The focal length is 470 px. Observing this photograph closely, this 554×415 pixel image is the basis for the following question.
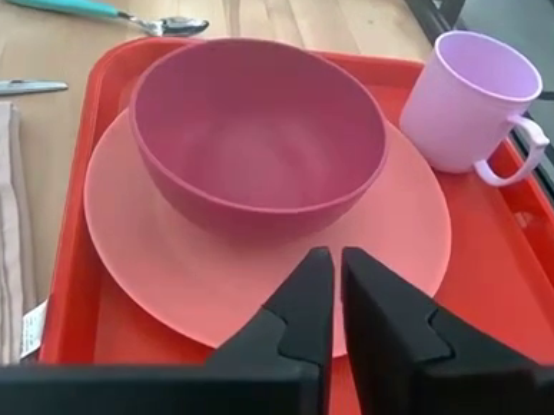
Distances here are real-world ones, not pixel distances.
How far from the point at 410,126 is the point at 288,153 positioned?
0.395 ft

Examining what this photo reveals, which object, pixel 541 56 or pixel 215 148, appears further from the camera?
pixel 541 56

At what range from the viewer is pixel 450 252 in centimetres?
34.0

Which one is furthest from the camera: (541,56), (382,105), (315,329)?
(541,56)

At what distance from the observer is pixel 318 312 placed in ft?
0.236

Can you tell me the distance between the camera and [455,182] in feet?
1.277

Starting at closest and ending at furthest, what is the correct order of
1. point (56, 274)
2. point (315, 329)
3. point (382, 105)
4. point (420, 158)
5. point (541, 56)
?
point (315, 329) → point (56, 274) → point (420, 158) → point (382, 105) → point (541, 56)

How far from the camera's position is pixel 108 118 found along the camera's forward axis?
0.347m

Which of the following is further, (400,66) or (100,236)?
(400,66)

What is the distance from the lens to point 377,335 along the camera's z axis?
0.244 ft

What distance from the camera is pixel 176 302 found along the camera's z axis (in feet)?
0.849

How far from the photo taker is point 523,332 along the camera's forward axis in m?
0.308

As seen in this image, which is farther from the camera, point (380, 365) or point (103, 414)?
point (380, 365)

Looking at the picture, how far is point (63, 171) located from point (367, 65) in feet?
0.940

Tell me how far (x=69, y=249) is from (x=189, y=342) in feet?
0.278

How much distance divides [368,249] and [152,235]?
0.142 metres

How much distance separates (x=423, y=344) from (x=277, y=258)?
0.788 feet

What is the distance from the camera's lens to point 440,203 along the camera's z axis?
0.338 m

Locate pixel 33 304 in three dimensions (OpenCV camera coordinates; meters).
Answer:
(-0.131, 0.052, 0.258)

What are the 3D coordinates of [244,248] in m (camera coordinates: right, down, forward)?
(-0.021, 0.026, 0.302)

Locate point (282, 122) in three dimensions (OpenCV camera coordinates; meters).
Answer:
(0.004, -0.060, 0.328)

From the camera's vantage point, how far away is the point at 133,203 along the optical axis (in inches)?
11.84

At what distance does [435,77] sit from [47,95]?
297mm
